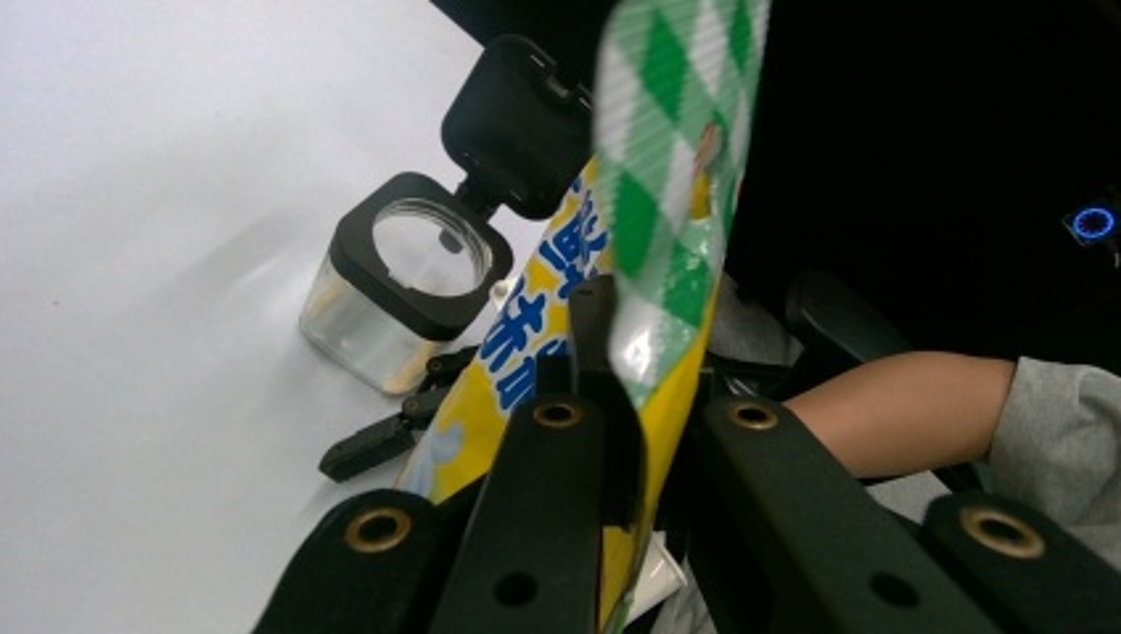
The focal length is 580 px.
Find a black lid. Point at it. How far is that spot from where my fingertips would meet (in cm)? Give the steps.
Where the fingertips would meet: at (611, 327), depth: about 11.2 cm
Black lid: at (516, 133), depth: about 27.8 cm
Ahead = object depth - fingertip depth = 27.8 - 11.2 = 16.6 cm
Right of the fingertips: about -3.1 cm
Down from the fingertips: about -9.1 cm
Total distance = sqrt(ahead^2 + right^2 + down^2) = sqrt(16.6^2 + (-3.1)^2 + (-9.1)^2) = 19.2 cm
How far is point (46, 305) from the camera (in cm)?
24.7
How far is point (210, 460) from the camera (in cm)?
25.1
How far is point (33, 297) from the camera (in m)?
0.24
